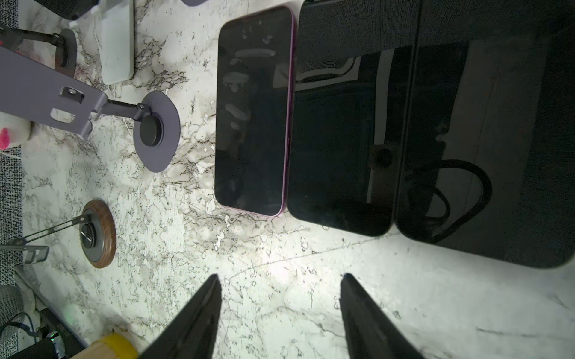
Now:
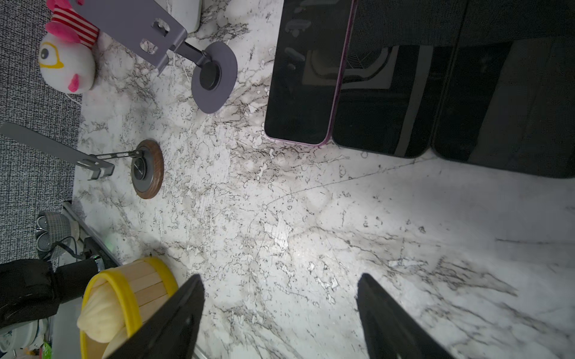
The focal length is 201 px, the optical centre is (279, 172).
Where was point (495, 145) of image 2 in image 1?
[463, 226]
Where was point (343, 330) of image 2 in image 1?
out of view
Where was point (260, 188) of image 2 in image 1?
[220, 260]
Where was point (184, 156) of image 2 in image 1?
[136, 220]
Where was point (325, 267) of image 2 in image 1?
[299, 354]
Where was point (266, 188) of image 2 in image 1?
[226, 260]
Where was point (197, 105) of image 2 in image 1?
[143, 162]
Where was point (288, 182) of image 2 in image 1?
[249, 254]
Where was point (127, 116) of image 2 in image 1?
[70, 171]
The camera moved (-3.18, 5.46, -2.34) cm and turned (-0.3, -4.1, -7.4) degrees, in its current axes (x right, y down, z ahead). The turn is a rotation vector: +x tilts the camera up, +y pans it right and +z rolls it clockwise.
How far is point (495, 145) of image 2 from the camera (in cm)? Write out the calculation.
Same point in image 1: (463, 226)
Lens distortion: small
Corrected for the turn = (463, 226) rotated by (0.3, 4.1, 7.4) degrees = (482, 254)
Disparity in y = 254 − 145 = 109 px
Pixels from centre = 254 − 172 = 82 px
Depth = (focal length × move down − pixels from centre × move ahead) / disparity = (201 × 5.46 − 82 × (-2.34)) / 109 = (1097.46 − (-191.88)) / 109 = 1289.34 / 109 = 11.8 cm
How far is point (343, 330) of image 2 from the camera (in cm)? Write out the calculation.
Same point in image 1: out of view, so can't triangulate
Depth ≈ 17.2 cm
